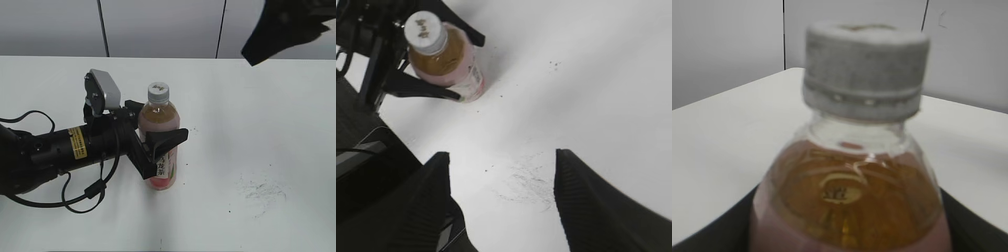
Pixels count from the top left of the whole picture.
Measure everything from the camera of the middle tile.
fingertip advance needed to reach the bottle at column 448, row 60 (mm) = 131
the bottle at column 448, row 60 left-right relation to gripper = left
